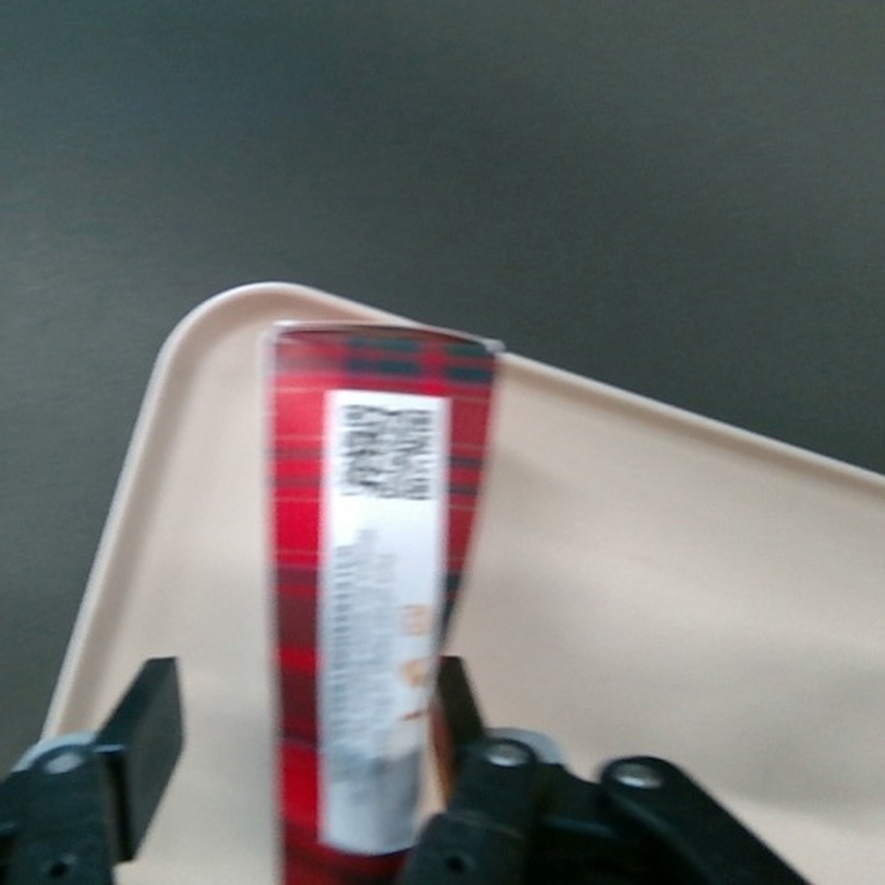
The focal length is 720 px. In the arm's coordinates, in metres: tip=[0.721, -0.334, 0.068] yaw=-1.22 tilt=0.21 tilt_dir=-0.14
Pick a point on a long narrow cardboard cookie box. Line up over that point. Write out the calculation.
Long narrow cardboard cookie box: pixel (374, 608)
Where the gripper would land: (297, 680)
Offset right in the picture ≈ 0.012 m
Offset up in the picture ≈ 0.025 m
Picture right, in the arm's axes = (cos(yaw), sin(yaw)) = (cos(-1.22), sin(-1.22)) = (0.344, -0.939)
Picture up, in the arm's axes = (-sin(yaw), cos(yaw)) = (0.939, 0.344)
Move = offset right × picture right + offset up × picture up = 0.012 × (0.344, -0.939) + 0.025 × (0.939, 0.344) = (0.028, -0.003) m
Target = tip + move = (0.721, -0.334) + (0.028, -0.003) = (0.749, -0.337) m
Distance to move = √(0.028² + (-0.003)²) = 0.028 m
Lined up already (within 0.02 m)? 0.028 ≥ 0.02, so no
